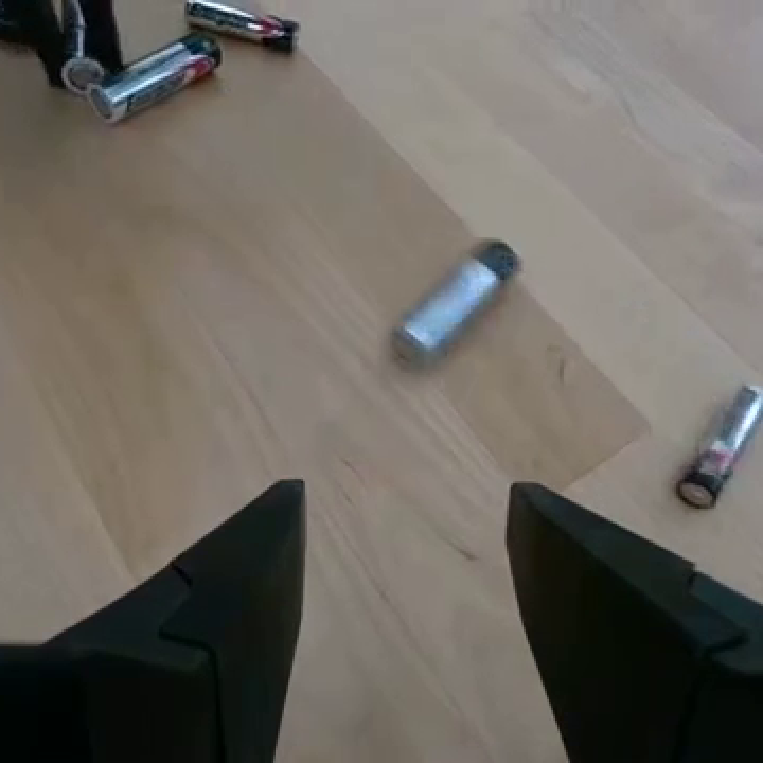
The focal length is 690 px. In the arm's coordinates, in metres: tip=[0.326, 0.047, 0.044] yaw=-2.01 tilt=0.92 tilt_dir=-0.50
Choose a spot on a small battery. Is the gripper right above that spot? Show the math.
Small battery: at (704, 480)
Going straight down, the gripper lands at: (372, 600)
Gap right in the image ≈ 0.093 m
Gap up in the image ≈ 0.036 m
Image right, in the arm's axes = (cos(yaw), sin(yaw)) = (cos(-2.01), sin(-2.01)) = (-0.425, -0.905)
Image up, in the arm's axes = (-sin(yaw), cos(yaw)) = (0.905, -0.425)
Move = gap right × image right + gap up × image up = 0.093 × (-0.425, -0.905) + 0.036 × (0.905, -0.425) = (-0.007, -0.099) m
Goal = tip + move = (0.326, 0.047) + (-0.007, -0.099) = (0.319, -0.052) m
Length of the move = √((-0.007)² + (-0.099)²) = 0.099 m
Lined up (within 0.02 m)? 0.099 ≥ 0.02, so no
